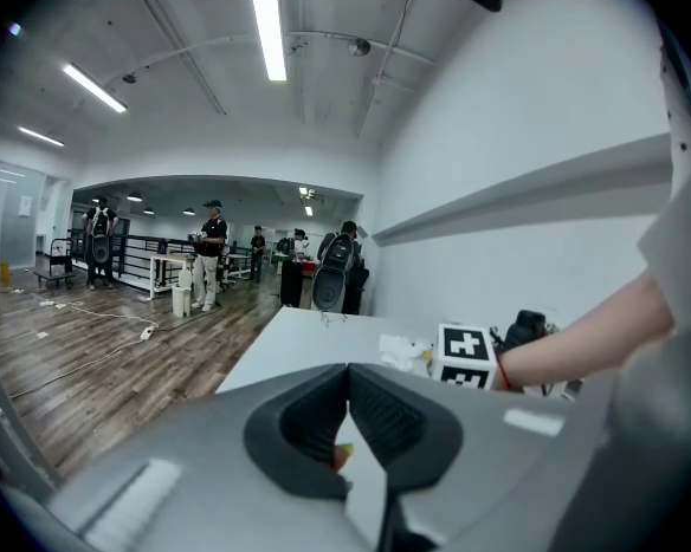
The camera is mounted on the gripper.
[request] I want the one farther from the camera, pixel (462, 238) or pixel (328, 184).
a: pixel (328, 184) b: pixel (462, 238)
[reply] a
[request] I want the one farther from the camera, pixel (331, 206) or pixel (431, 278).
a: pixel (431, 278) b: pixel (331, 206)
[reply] b
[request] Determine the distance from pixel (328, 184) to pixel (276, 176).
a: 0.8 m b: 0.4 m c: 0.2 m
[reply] a
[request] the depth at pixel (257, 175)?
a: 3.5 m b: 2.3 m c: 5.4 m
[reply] b
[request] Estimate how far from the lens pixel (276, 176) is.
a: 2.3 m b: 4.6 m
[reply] a
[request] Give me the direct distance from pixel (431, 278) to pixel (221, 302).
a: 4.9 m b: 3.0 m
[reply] b
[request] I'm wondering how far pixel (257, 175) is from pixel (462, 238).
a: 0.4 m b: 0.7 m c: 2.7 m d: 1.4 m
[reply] c
